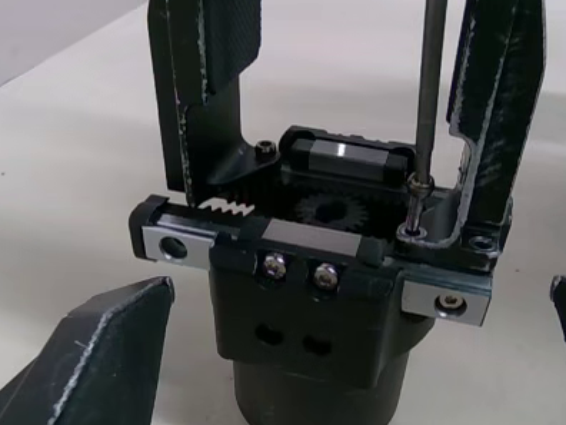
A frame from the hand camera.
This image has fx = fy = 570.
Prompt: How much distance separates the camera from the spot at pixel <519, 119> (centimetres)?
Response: 9.1

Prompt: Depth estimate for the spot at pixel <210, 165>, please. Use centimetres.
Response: 12.6

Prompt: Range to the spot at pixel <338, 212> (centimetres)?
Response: 13.0

